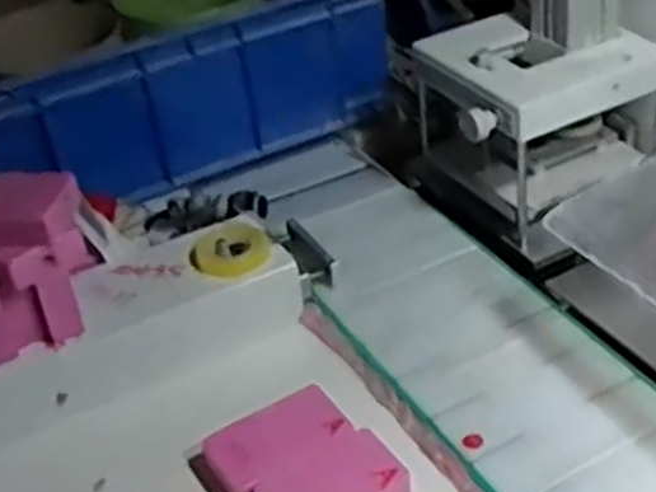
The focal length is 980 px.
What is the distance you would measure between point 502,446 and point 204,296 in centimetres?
19.5

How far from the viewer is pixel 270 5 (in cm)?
71.4

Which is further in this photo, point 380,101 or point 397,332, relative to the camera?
point 380,101

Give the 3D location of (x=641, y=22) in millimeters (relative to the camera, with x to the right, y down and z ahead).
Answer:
(212, -151, 646)

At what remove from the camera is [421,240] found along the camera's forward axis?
0.655m

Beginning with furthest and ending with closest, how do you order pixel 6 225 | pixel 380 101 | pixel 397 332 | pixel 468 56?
1. pixel 380 101
2. pixel 468 56
3. pixel 397 332
4. pixel 6 225

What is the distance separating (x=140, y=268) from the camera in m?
0.605

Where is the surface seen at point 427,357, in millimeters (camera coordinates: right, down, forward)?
(58, 65, 565)

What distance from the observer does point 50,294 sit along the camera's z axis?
527mm

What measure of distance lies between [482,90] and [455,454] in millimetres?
252

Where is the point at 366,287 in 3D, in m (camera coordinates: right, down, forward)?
(0.025, 0.027, 0.624)

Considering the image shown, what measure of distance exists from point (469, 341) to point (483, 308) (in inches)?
1.19

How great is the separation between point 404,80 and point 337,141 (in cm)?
8.9

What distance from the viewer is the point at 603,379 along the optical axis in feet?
1.756

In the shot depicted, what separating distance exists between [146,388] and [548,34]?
13.61 inches

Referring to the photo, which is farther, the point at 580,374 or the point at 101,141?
the point at 101,141

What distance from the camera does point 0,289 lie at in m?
0.531

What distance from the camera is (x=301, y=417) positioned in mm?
521

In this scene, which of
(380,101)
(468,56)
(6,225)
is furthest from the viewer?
(380,101)

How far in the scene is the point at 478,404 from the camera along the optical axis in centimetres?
53.1

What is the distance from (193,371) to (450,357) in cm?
15.1

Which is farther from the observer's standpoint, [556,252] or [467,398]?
[556,252]

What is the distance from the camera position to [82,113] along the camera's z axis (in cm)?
67.8
